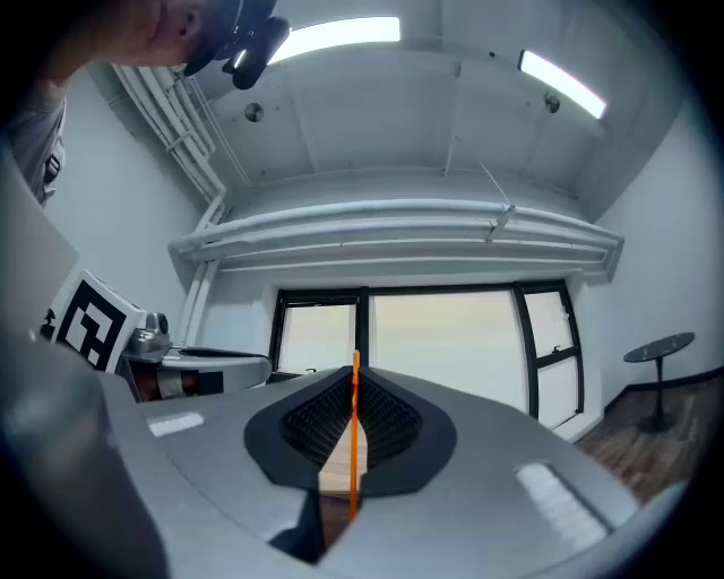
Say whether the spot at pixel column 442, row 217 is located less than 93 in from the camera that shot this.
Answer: yes
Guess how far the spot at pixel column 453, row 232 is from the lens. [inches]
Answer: It's roughly 44 in from the lens.
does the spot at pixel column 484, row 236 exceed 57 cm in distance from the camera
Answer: yes
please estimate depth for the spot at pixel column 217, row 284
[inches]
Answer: It's about 61 in away.
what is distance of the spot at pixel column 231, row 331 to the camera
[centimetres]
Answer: Looks like 131 cm.
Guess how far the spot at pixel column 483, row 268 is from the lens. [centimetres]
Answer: The depth is 129 cm.
